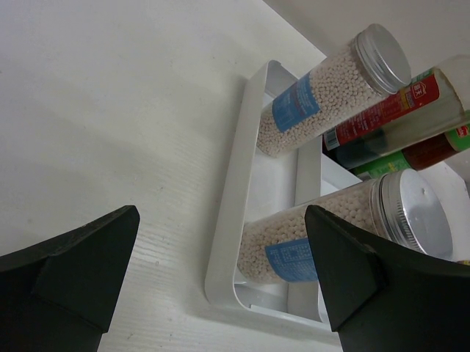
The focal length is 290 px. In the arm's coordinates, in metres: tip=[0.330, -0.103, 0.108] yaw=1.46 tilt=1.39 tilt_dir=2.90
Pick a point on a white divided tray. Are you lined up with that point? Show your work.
White divided tray: pixel (265, 185)
Going straight down, the gripper lands at: (151, 247)
Gap right in the picture ~ 0.116 m
Gap up in the picture ~ 0.084 m
Picture right, in the arm's axes = (cos(yaw), sin(yaw)) = (cos(1.46), sin(1.46)) = (0.111, 0.994)
Picture up, in the arm's axes = (-sin(yaw), cos(yaw)) = (-0.994, 0.111)
Move = gap right * picture right + gap up * picture up = 0.116 * (0.111, 0.994) + 0.084 * (-0.994, 0.111) = (-0.071, 0.125) m
Goal = tip + move = (0.330, -0.103) + (-0.071, 0.125) = (0.259, 0.022) m
Length of the move = sqrt((-0.071)**2 + 0.125**2) = 0.144 m
Lined up (within 0.02 m)? 0.144 >= 0.02, so no
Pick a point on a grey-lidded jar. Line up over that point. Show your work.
Grey-lidded jar: pixel (368, 70)
Going straight down, the gripper lands at: (151, 247)
Gap right in the picture ~ 0.099 m
Gap up in the picture ~ 0.122 m
Picture right, in the arm's axes = (cos(yaw), sin(yaw)) = (cos(1.46), sin(1.46)) = (0.111, 0.994)
Picture up, in the arm's axes = (-sin(yaw), cos(yaw)) = (-0.994, 0.111)
Move = gap right * picture right + gap up * picture up = 0.099 * (0.111, 0.994) + 0.122 * (-0.994, 0.111) = (-0.110, 0.112) m
Goal = tip + move = (0.330, -0.103) + (-0.110, 0.112) = (0.220, 0.009) m
Length of the move = sqrt((-0.110)**2 + 0.112**2) = 0.157 m
Lined up to begin with (within 0.02 m)? 0.157 >= 0.02, so no
